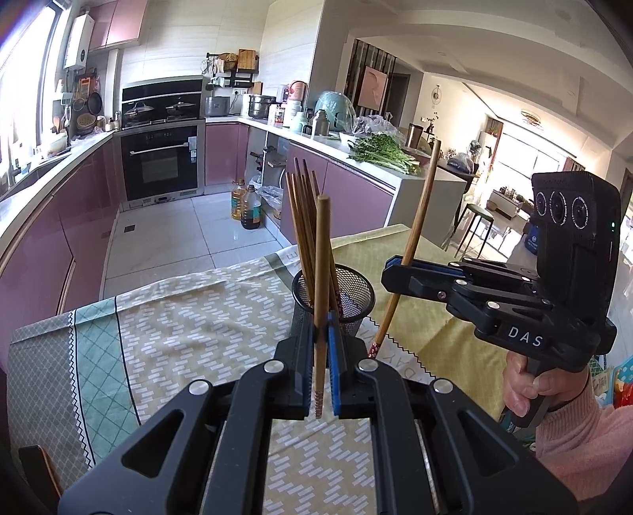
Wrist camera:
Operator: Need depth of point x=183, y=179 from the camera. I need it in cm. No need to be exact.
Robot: Approx. 203cm.
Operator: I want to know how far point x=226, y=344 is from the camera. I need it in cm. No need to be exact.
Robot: Approx. 28cm.
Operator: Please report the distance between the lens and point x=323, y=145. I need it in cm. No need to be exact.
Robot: Approx. 105cm.
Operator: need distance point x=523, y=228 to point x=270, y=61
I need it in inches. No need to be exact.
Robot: Approx. 180in.
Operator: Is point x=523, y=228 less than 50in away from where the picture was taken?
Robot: No.
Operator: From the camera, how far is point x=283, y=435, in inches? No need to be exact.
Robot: Approx. 8in.
